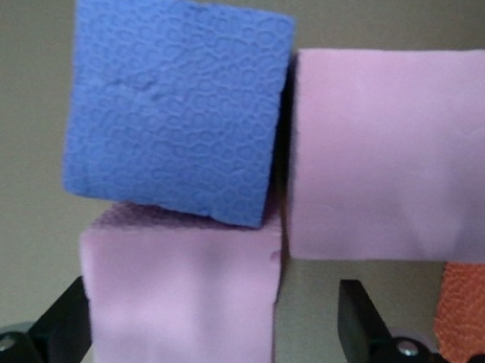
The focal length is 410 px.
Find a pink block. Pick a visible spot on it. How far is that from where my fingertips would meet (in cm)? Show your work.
Where the fingertips would meet: at (220, 301), depth ≈ 16.4 cm
Pink block: at (409, 153), depth ≈ 10.8 cm
Ahead = object depth - fingertip depth = 10.8 - 16.4 = -5.6 cm
Right of the fingertips ≈ 5.4 cm
Down from the fingertips ≈ -6.1 cm
Total distance = √(ahead² + right² + down²) = √((-5.6)² + 5.4² + (-6.1)²) = 9.9 cm
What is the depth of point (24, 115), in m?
0.175
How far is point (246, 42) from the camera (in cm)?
10.8
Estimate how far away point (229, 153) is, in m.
0.114
